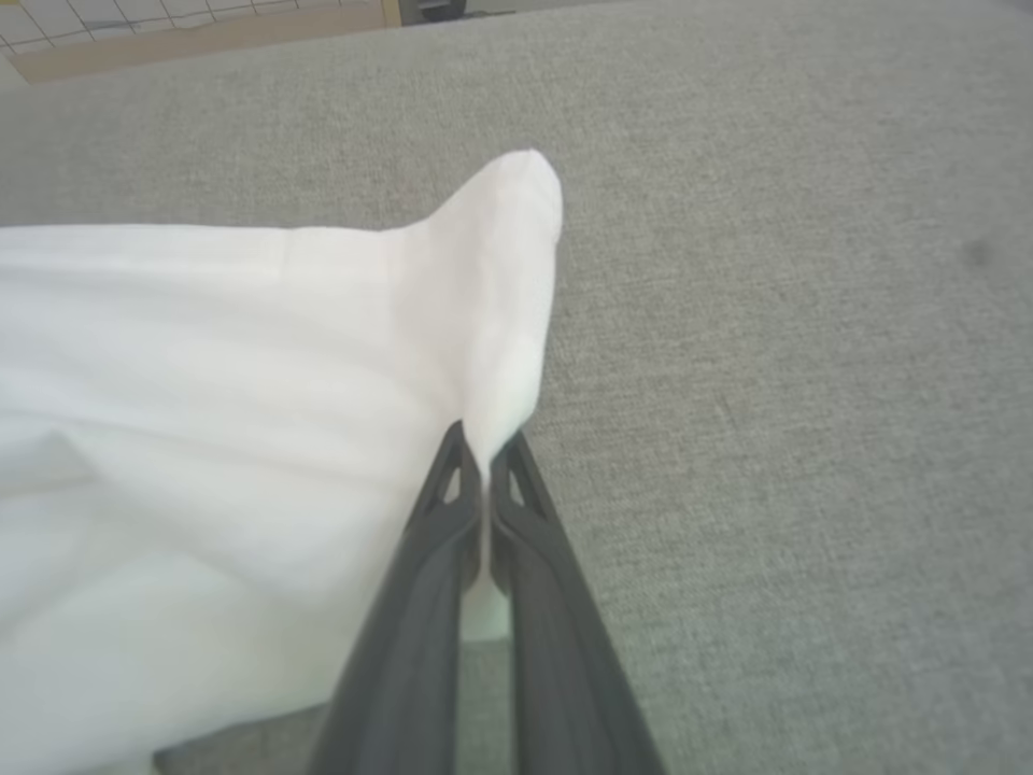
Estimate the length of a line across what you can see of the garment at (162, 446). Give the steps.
Real size ~ 13.5 cm
Edges: (135, 226), (199, 732)
Apparent size = sqrt((199 - 135)**2 + (732 - 226)**2) = 510 px
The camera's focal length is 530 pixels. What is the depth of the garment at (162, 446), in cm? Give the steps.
Distance from the camera = focal length * real size / apparent size = 530 * 13.5 / 510 = 14.0 cm
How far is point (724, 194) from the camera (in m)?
0.16
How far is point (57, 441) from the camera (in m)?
0.13
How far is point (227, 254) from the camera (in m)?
0.15
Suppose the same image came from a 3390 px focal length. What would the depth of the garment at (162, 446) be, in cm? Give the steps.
Distance from the camera = focal length * real size / apparent size = 3390 * 13.5 / 510 = 89.7 cm
